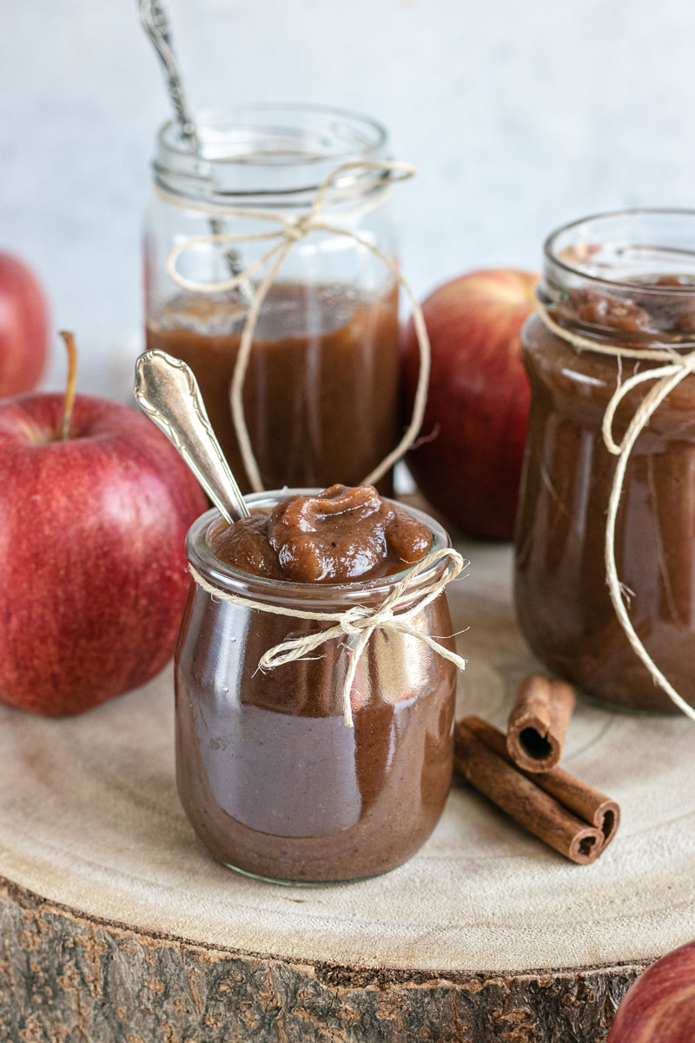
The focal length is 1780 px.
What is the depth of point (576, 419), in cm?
46.1
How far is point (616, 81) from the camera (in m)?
0.764
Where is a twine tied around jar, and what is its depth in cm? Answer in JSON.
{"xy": [275, 260], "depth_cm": 52.3}
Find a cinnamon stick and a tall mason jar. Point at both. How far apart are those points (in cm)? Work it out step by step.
Cinnamon stick: at (558, 786), depth ≈ 44.3 cm
Tall mason jar: at (304, 302), depth ≈ 52.5 cm
Gap across the image ≈ 14.6 cm
Depth gap = 52.5 − 44.3 = 8.2 cm
Distance = √(gap across the image² + depth gap²) = √(14.6² + 8.2²) = 16.7 cm
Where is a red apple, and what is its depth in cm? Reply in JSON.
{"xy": [473, 398], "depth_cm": 56.1}
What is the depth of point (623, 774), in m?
0.460
